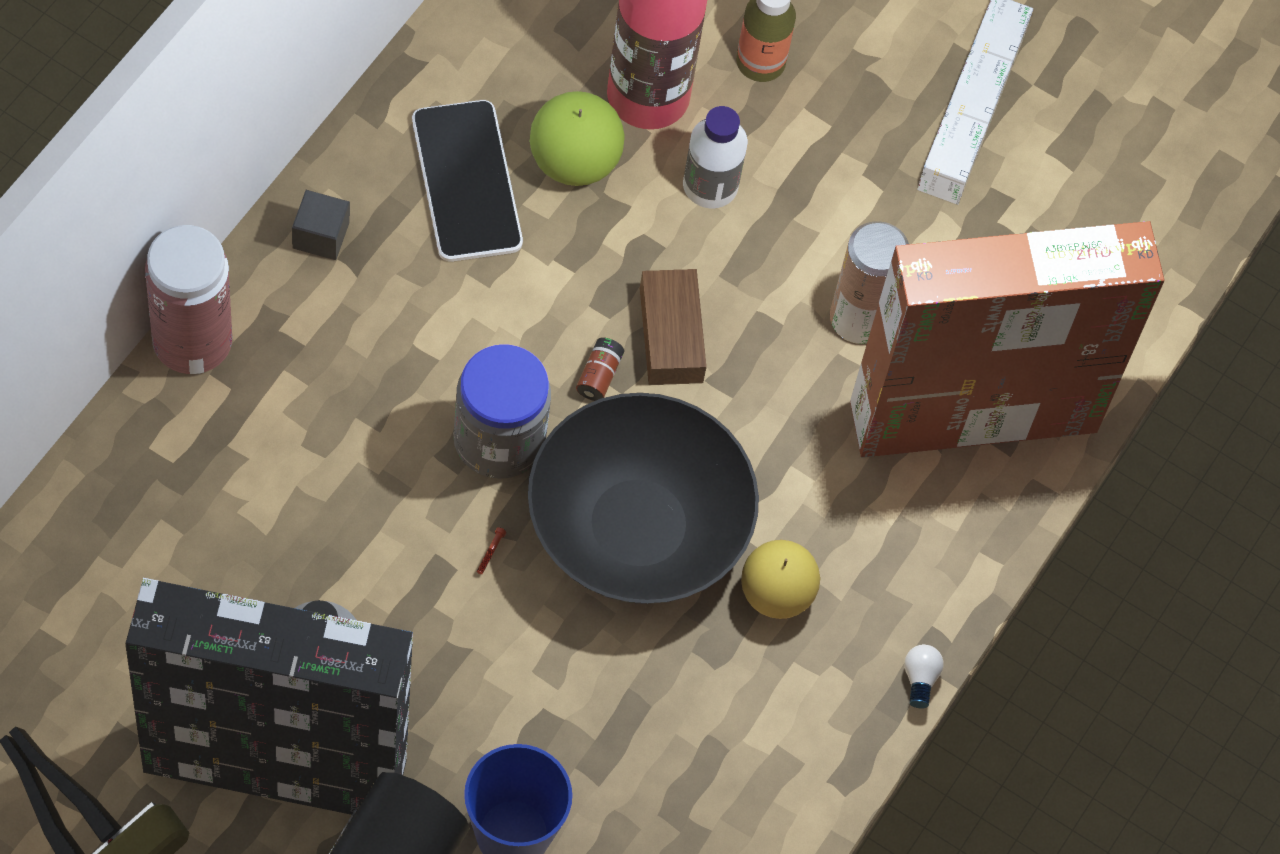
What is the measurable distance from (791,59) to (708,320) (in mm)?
284

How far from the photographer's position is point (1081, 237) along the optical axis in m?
2.861

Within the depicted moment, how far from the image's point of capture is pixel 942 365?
2931mm

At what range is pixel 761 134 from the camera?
321.0 centimetres

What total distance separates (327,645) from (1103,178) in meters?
0.943

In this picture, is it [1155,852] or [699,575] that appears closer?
[699,575]

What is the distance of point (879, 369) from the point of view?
2.958 metres

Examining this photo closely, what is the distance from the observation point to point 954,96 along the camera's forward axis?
319.3 cm

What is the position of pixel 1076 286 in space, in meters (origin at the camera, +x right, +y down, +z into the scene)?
(0.349, -0.112, 2.841)

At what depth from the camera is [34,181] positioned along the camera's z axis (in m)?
2.683

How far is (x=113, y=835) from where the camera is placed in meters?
2.738

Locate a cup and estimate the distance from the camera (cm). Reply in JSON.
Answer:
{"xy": [517, 799], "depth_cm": 290.7}

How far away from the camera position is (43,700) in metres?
2.921

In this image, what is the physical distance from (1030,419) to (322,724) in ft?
2.322

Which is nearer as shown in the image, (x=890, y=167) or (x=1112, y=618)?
(x=890, y=167)

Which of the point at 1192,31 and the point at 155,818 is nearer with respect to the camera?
the point at 155,818

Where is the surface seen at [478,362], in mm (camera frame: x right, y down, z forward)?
(-135, -54, 2964)

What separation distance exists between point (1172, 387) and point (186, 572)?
144.2cm

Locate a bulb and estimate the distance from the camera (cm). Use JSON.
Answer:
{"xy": [922, 673], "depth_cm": 296.1}
